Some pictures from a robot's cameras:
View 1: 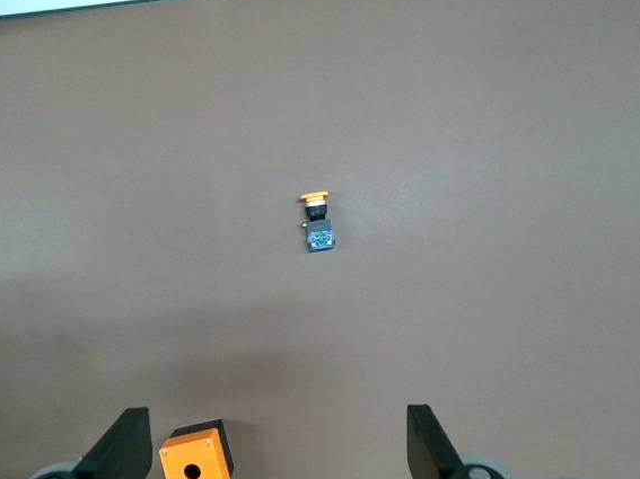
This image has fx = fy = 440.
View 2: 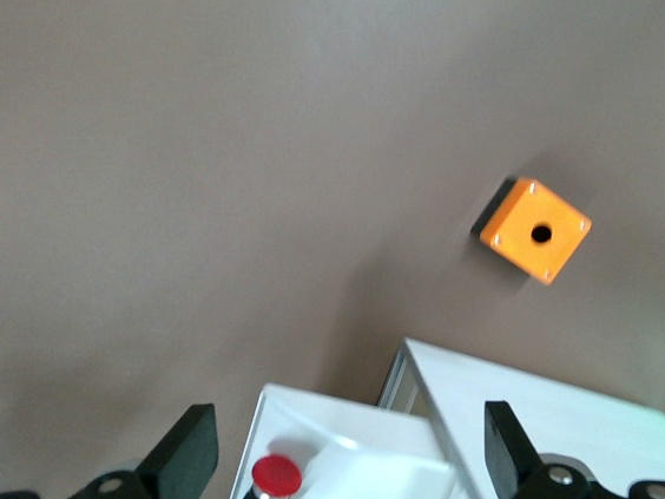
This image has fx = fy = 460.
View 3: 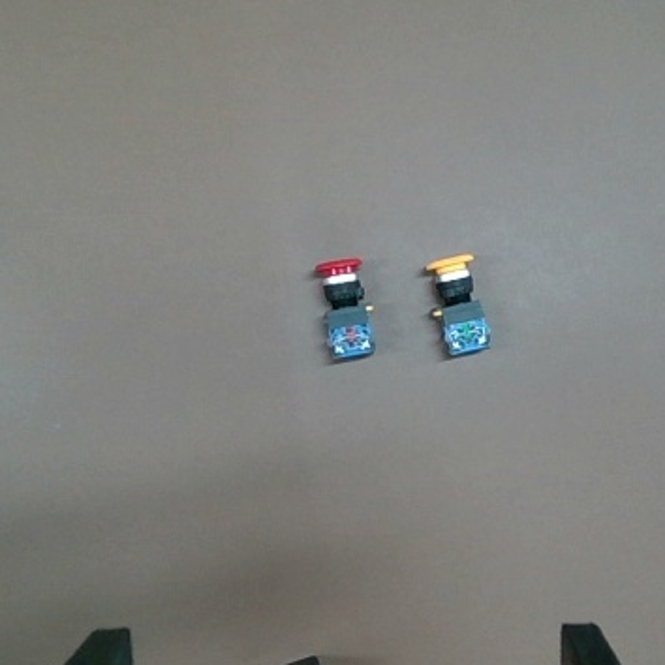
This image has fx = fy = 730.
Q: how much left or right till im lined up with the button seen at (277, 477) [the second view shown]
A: 6.3 cm to the left
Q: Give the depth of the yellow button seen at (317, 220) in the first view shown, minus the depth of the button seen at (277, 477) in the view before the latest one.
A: 25.2 cm
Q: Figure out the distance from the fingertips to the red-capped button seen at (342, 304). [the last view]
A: 43.7 cm
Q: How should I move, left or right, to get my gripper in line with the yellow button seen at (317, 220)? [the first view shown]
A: Right
